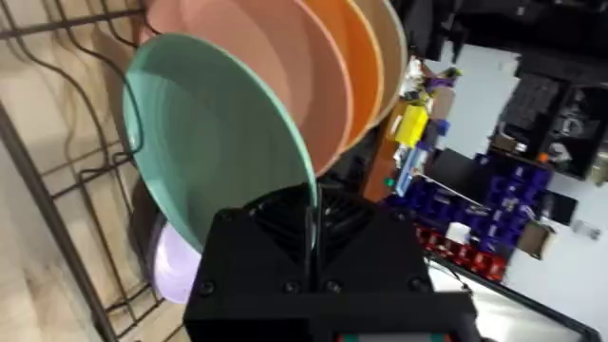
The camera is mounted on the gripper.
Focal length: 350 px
<question>Could you estimate how far pixel (464, 153) is from the camera? Give it in metres.</question>
<answer>3.88 m</answer>
<question>which one is more distant pixel (412, 271) or the pale wall located at (532, 276)</question>
<answer>The pale wall located at (532, 276)</answer>
<question>Which is the more distant of pixel (239, 190) and pixel (583, 215)?</question>
<answer>Pixel (583, 215)</answer>
<question>What is the distance between pixel (583, 215) and the pale wall located at (532, 276), measured point to point? Give it in metres.</question>
<answer>0.88 m</answer>
<question>what is distance of pixel (489, 143) to the camera
Give it in metres.</question>
<answer>3.84 m</answer>
